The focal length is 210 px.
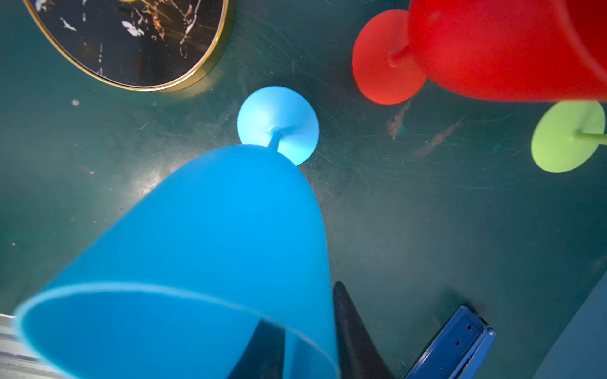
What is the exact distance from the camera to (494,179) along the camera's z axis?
0.762 ft

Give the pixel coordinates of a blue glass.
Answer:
(230, 230)

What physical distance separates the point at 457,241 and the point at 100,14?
397 millimetres

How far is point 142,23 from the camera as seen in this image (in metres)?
0.167

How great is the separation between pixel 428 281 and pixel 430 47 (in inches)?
10.55

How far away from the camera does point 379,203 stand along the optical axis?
9.24 inches

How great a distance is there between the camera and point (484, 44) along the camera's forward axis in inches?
2.64

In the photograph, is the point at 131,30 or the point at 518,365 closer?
the point at 131,30

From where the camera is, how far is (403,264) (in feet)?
0.842

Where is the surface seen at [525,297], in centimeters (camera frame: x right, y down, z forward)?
(28.6, 15.2, 27.7)

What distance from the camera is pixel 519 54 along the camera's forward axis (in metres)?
0.061

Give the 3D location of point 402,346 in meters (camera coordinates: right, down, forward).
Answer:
(0.133, 0.222, 0.291)

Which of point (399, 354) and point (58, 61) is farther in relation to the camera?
point (399, 354)

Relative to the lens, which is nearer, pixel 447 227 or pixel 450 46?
pixel 450 46

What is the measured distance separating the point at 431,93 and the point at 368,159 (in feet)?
0.272

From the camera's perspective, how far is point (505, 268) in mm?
263

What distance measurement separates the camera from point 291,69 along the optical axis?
0.647 ft

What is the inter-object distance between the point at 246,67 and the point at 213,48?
3.0cm
